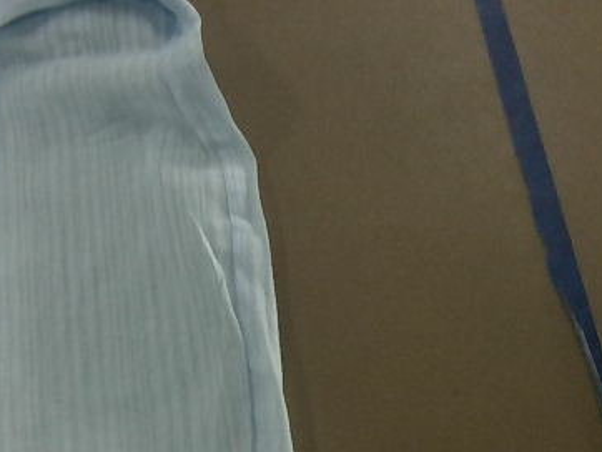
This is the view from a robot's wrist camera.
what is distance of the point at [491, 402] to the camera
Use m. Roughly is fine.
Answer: approx. 0.24 m
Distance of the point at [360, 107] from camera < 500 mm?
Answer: yes
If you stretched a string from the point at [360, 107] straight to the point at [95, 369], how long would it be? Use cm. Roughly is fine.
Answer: approx. 13 cm
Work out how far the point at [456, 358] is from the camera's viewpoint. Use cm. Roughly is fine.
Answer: approx. 24 cm
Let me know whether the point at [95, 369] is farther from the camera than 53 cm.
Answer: no
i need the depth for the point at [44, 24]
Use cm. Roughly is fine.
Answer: approx. 33 cm
